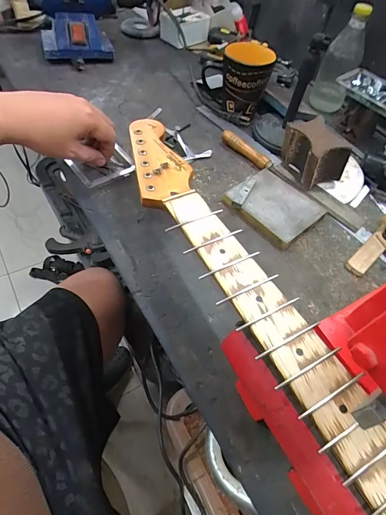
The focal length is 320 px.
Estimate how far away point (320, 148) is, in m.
0.473
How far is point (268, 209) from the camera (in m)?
0.457
